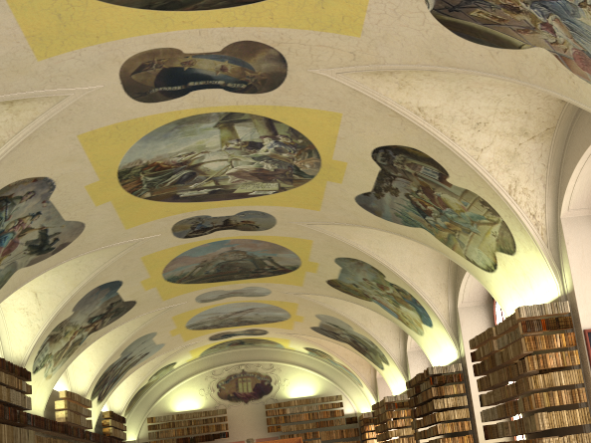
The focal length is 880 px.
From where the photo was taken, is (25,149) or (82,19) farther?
(25,149)

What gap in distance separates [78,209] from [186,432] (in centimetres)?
2262

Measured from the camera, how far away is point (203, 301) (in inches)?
1121

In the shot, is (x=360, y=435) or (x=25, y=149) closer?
(x=25, y=149)

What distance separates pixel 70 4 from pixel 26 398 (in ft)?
40.9

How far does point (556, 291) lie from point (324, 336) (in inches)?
781

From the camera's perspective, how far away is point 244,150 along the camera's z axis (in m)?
16.3

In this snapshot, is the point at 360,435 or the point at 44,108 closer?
the point at 44,108

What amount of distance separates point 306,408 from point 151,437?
6.71 m

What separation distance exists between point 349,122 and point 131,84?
3.67m

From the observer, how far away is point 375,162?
16055mm

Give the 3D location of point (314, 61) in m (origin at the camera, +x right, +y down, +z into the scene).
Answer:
(0.28, -2.30, 12.81)

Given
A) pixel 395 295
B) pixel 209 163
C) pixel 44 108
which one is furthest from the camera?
pixel 395 295

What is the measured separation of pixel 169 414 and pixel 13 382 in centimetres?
1960

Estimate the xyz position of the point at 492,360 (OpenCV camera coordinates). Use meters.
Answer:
(3.65, 2.58, 16.08)

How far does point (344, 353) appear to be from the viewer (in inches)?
1451

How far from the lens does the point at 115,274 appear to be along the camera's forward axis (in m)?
21.9

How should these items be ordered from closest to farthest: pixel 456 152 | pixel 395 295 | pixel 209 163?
pixel 456 152 < pixel 209 163 < pixel 395 295

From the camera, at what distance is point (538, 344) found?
14013mm

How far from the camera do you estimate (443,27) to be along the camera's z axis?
11.2 m

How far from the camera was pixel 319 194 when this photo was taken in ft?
60.5

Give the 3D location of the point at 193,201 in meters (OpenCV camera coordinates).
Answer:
(-2.15, -0.41, 18.78)

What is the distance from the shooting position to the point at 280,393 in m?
39.0
